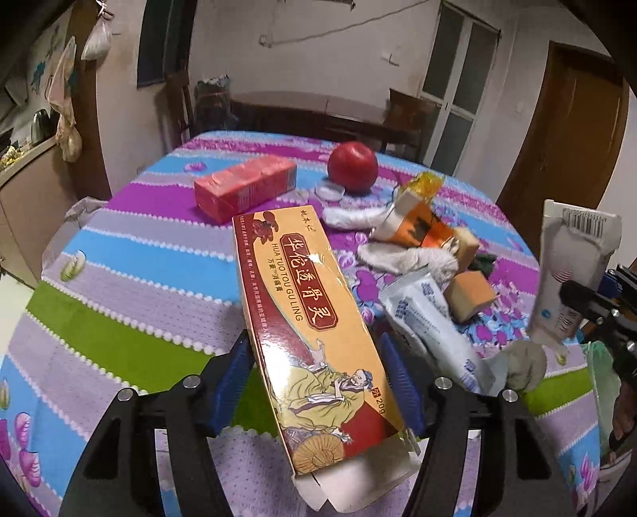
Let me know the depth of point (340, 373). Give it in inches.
Approximately 3.7 inches.

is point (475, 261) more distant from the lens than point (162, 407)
Yes.

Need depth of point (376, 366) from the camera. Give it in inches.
Approximately 3.9 inches.

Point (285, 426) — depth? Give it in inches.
Approximately 2.9 inches.

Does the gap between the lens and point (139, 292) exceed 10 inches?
No.

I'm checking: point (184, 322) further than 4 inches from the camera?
Yes.

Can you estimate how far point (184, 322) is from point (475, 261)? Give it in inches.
Approximately 13.0 inches.

